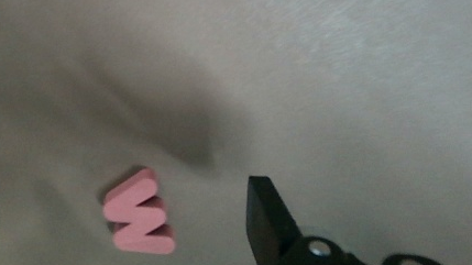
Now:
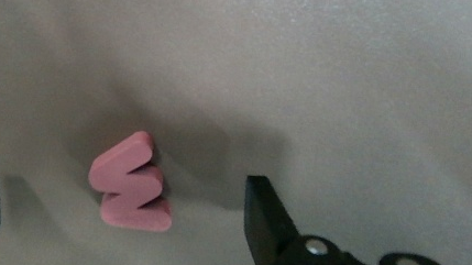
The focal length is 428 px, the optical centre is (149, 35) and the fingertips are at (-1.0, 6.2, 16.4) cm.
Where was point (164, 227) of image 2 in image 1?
[168, 250]
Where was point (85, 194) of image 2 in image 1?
[98, 223]
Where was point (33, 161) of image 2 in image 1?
[53, 197]
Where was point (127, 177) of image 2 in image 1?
[135, 209]
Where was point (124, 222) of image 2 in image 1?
[133, 247]
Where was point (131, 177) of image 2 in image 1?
[139, 209]
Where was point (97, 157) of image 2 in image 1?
[108, 192]
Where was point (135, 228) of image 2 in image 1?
[143, 251]
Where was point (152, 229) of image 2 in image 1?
[158, 252]
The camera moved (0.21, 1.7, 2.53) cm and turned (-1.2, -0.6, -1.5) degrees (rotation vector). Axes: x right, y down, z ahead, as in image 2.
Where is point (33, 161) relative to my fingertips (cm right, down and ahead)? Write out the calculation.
Match in image 1: (53, 197)
Lens distortion: small
Corrected for the turn = (53, 197) rotated by (1.2, 0.6, 1.5) degrees = (54, 184)
Shift in y = 184 - 161 = 23 px
Pixels from centre = 184 - 35 = 149 px
Depth = (focal length · move down - pixels from centre · move ahead) / shift = (428 · 1.7 - 149 · 2.53) / 23 = (727.6 - 376.97) / 23 = 350.63 / 23 = 15.2 cm
Right of the camera = (x - centre x) · depth / focal length = (33 - 149) · 15.2 / 428 = -4.1 cm
Down from the camera = (y - centre y) · depth / focal length = (161 - 35) · 15.2 / 428 = 4.5 cm
Offset = (right, down, depth) - fingertips = (-4.1, 4.5, 15.2) - (-1.0, 6.2, 16.4) = (-3.1, -1.7, -1.2) cm
Would closing now pinch that exact spot? no
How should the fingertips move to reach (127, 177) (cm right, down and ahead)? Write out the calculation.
Match in image 1: (135, 209)
Lens distortion: small
Corrected for the turn = (135, 209) rotated by (1.2, 0.6, 1.5) degrees = (135, 198)
Shift in y = 198 - 177 = 21 px
Pixels from centre = 198 - 35 = 163 px
Depth = (focal length · move down - pixels from centre · move ahead) / shift = (428 · 1.7 - 163 · 2.53) / 21 = (727.6 - 412.39) / 21 = 315.21 / 21 = 15.0 cm
Right of the camera = (x - centre x) · depth / focal length = (127 - 149) · 15.0 / 428 = -0.8 cm
Down from the camera = (y - centre y) · depth / focal length = (177 - 35) · 15.0 / 428 = 5.0 cm
Offset = (right, down, depth) - fingertips = (-0.8, 5.0, 15.0) - (-1.0, 6.2, 16.4) = (0.2, -1.2, -1.4) cm
Would closing now pinch that exact spot? maybe
